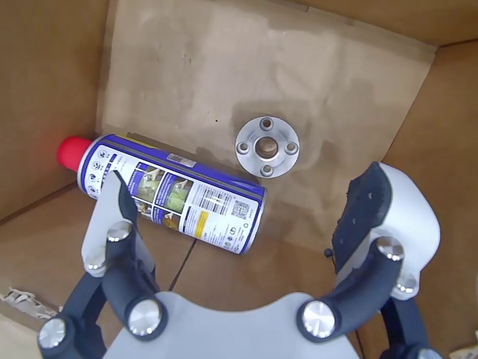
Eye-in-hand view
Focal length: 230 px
After rotating the photo 90 degrees clockwise, is the can at <183, 194> higher or lower than the round metal flange at <266, 143>?
Answer: Higher.
If x-coordinates increased from the right edge toward the left edge, would the round metal flange at <266, 143> have a higher x-coordinate than the can at <183, 194>?
Answer: No.
